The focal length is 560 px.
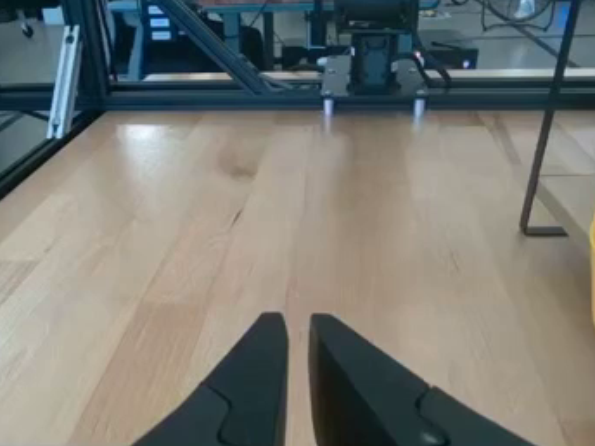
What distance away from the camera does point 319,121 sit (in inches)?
27.54

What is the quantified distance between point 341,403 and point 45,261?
0.392 metres

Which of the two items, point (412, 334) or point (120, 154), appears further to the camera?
point (120, 154)

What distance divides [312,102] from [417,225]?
13.57 inches

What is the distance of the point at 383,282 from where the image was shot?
388 mm

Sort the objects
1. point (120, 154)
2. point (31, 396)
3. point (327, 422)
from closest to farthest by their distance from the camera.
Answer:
1. point (327, 422)
2. point (31, 396)
3. point (120, 154)

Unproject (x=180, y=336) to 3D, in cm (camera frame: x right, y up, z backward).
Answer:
(-7.2, -6.9, -33.7)

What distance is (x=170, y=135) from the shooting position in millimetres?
674

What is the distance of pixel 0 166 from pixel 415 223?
1.473 feet

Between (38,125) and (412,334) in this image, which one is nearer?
(412,334)

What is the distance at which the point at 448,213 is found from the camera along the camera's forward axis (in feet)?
1.577

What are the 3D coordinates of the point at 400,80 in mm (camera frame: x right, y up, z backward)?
(131, 184, -754)

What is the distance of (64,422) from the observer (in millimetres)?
276

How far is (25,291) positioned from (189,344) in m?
0.143

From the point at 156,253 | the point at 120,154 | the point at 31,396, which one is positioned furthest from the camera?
the point at 120,154

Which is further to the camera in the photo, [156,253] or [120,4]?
[120,4]

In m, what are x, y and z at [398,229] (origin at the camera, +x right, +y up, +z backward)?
(0.079, -0.005, -0.456)

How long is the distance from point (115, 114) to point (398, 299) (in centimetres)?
54.4

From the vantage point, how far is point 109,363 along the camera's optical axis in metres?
0.316

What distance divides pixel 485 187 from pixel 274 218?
0.646 ft

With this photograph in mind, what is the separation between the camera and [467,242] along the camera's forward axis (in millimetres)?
436

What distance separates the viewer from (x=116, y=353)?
324mm

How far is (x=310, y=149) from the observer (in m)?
0.617
